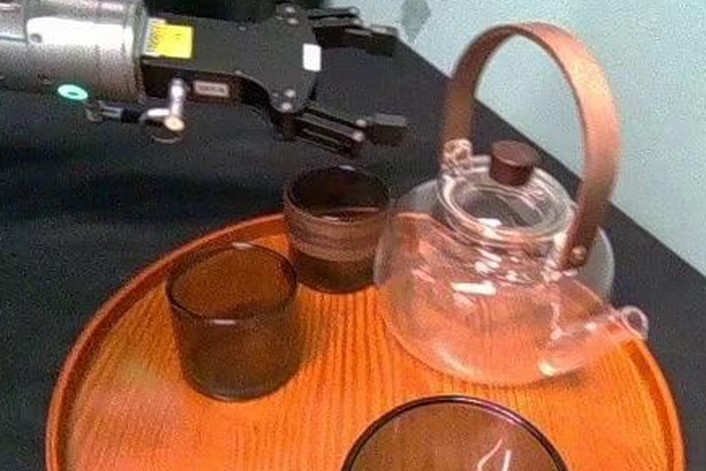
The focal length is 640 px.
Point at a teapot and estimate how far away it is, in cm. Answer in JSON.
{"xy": [493, 269], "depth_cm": 33.8}
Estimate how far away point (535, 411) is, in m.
0.363
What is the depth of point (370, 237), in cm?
39.5
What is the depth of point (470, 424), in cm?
20.1
